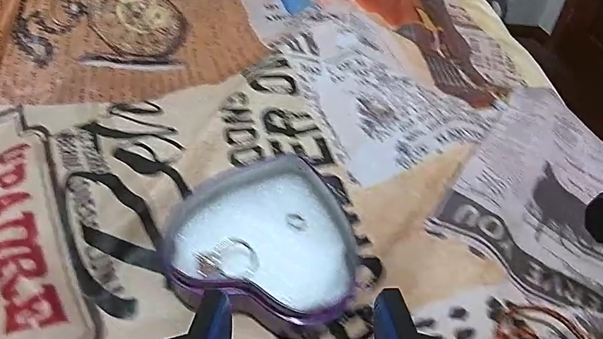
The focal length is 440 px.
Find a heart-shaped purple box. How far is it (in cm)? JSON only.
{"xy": [264, 243], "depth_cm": 22.7}
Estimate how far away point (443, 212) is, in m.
0.248
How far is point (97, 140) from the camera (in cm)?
30.2
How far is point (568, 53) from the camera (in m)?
1.812
